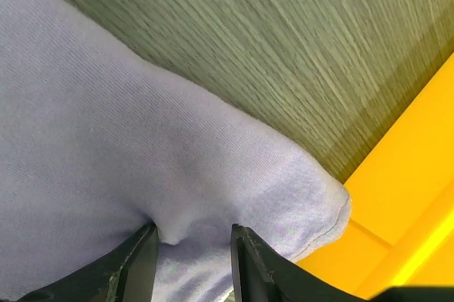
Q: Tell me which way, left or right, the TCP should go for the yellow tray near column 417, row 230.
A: right
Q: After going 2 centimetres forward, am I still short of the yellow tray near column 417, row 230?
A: no
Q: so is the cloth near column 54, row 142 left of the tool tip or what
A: yes
